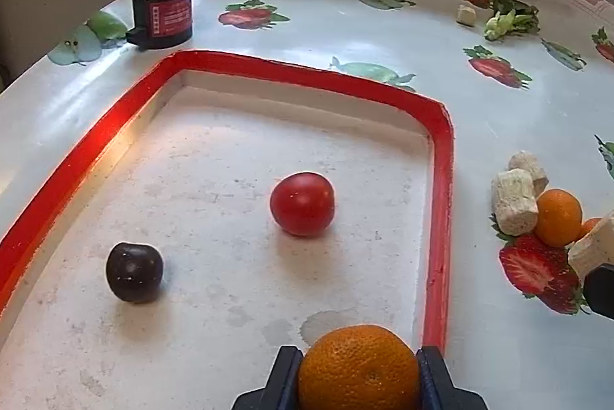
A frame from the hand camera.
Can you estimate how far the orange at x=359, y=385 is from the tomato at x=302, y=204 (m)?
0.113
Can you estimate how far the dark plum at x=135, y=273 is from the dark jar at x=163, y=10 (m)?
0.265
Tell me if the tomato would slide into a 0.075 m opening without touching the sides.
Yes.
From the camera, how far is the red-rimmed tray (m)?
0.216
